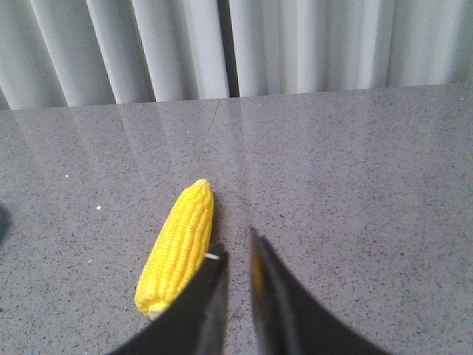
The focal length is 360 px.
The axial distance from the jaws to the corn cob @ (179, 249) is 18 cm.
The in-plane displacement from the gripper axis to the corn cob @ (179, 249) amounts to 5 cm to the left and 11 cm down.
